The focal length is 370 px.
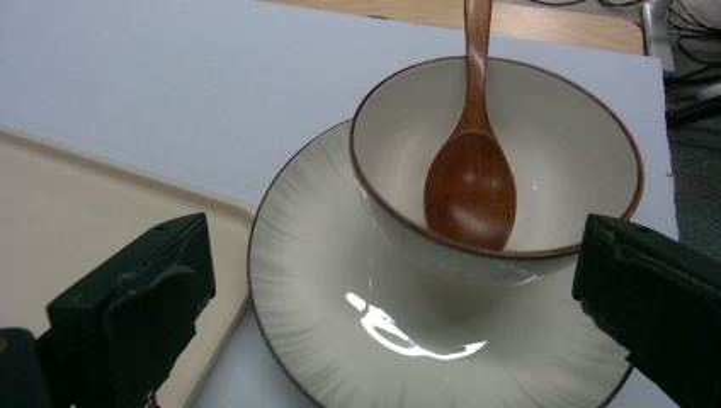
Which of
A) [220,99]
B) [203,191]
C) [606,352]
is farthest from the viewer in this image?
[220,99]

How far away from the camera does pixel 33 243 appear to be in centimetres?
22.4

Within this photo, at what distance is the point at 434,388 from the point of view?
15.9cm

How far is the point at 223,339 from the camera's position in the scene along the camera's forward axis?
0.599 feet

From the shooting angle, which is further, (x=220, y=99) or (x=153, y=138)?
(x=220, y=99)

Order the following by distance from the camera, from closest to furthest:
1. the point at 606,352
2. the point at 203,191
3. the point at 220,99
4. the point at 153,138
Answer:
the point at 606,352 → the point at 203,191 → the point at 153,138 → the point at 220,99

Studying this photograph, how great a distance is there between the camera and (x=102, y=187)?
0.246 m

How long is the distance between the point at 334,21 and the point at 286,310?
29.0cm

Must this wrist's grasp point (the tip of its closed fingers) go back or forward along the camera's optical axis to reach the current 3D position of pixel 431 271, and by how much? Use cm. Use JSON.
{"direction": "forward", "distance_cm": 3.2}

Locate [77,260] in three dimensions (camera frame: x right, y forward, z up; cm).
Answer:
(-16.6, 21.6, -3.4)

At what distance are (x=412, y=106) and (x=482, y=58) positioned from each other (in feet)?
0.133

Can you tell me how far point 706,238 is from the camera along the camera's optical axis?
861 millimetres

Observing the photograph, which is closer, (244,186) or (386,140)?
(386,140)

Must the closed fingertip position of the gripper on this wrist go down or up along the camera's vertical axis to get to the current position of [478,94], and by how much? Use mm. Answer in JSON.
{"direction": "up", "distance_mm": 59}

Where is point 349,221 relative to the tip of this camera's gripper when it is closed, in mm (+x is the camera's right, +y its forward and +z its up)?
(-15, 100, -4)

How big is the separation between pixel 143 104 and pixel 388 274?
249mm

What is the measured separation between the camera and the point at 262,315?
0.159 metres

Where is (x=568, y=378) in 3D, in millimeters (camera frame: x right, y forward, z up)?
(86, 151, -72)

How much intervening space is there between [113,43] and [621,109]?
1.461 feet

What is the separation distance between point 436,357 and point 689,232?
102.7 cm

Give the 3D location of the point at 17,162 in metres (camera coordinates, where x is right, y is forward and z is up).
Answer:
(-0.247, 0.265, 0.030)

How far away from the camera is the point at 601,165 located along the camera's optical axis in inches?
6.38

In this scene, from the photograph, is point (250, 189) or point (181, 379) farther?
point (250, 189)

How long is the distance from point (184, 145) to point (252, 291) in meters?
0.156

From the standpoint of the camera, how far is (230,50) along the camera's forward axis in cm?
33.7

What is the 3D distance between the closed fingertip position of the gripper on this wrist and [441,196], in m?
0.067

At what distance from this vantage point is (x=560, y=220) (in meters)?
0.173
